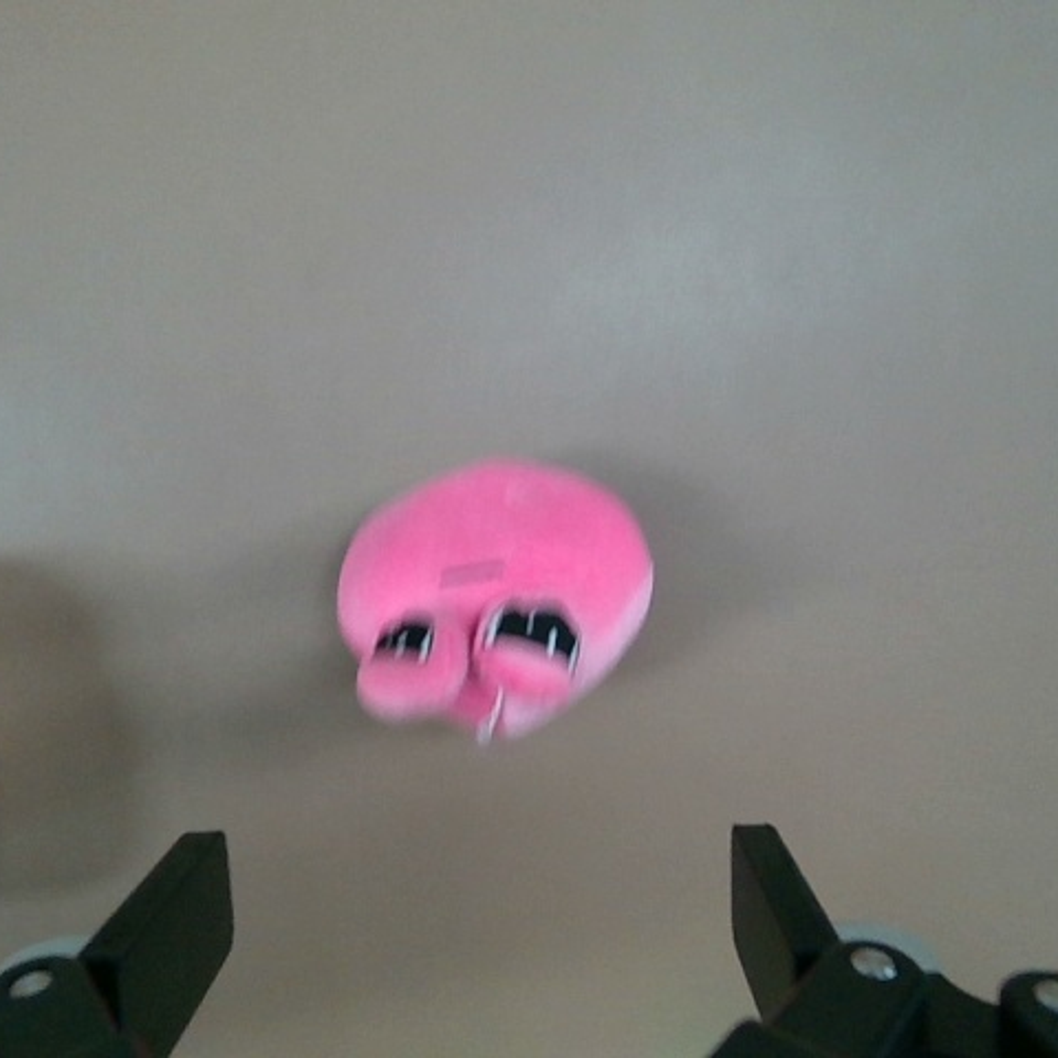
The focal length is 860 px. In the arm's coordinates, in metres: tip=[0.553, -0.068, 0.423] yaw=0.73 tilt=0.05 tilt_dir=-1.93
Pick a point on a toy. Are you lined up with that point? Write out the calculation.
Toy: at (494, 583)
Spot straight below the gripper: (538, 565)
Error right in the image ≈ -0.023 m
Error up in the image ≈ -0.008 m
Image right, in the arm's axes = (cos(yaw), sin(yaw)) = (cos(0.73), sin(0.73)) = (0.745, 0.667)
Image up, in the arm's axes = (-sin(yaw), cos(yaw)) = (-0.667, 0.745)
Move = error right × image right + error up × image up = -0.023 × (0.745, 0.667) + (-0.008) × (-0.667, 0.745) = (-0.012, -0.021) m
Target = tip + move = (0.553, -0.068) + (-0.012, -0.021) = (0.541, -0.089) m
Length of the move = √((-0.012)² + (-0.021)²) = 0.024 m
Lined up (within 0.02 m)? 0.024 ≥ 0.02, so no
